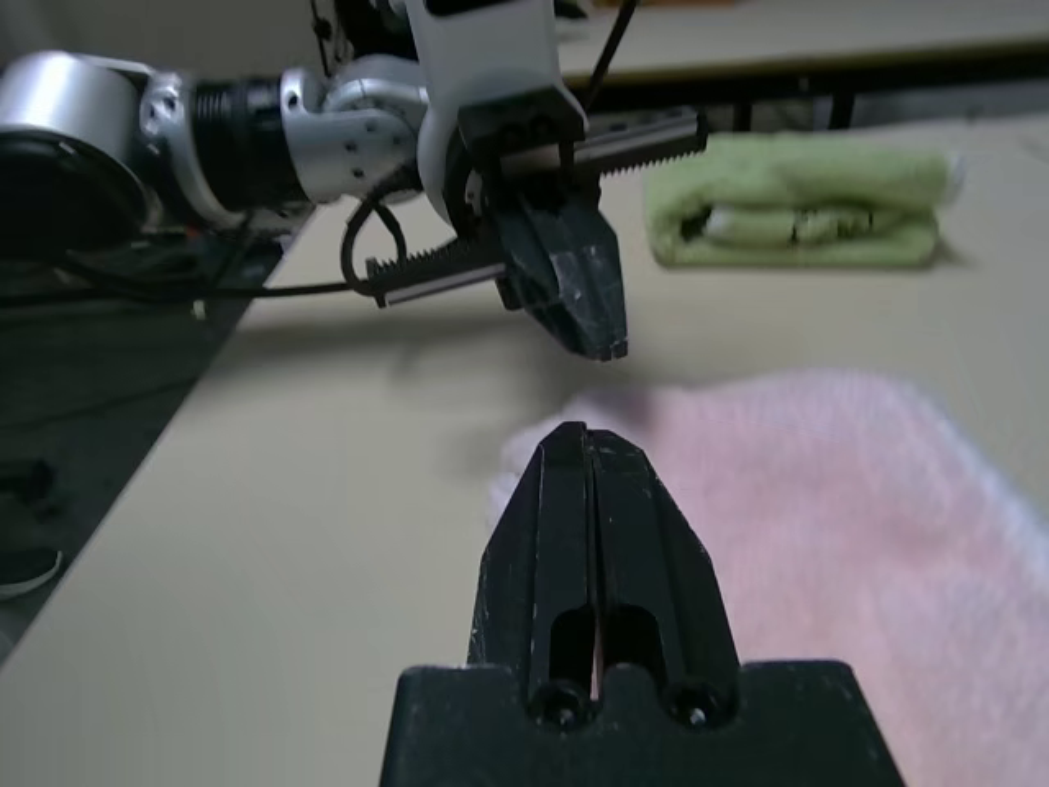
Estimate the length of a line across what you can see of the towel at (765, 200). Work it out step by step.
True size ≈ 16.9 cm
Edge pixels: (646, 200), (949, 200)
Size in the image = 949 - 646 = 303 px
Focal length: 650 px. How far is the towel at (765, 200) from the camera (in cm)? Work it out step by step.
Depth = focal length × true size / size in the image = 650 × 16.9 / 303 = 36.3 cm
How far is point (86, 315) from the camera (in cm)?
225.5
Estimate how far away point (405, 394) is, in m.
0.298
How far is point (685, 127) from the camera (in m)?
0.233
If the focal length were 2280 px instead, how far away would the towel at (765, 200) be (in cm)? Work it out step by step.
Depth = focal length × true size / size in the image = 2280 × 16.9 / 303 = 127.2 cm
